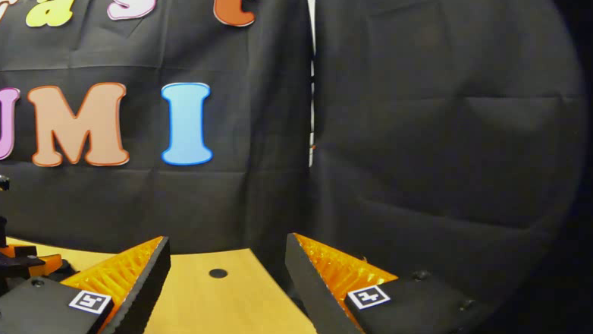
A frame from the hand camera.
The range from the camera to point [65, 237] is 0.53 m.
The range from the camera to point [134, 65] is 0.63 m.
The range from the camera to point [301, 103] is 0.95 m.
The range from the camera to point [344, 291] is 0.09 m.
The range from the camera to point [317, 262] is 0.12 m.
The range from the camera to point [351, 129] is 0.89 m.
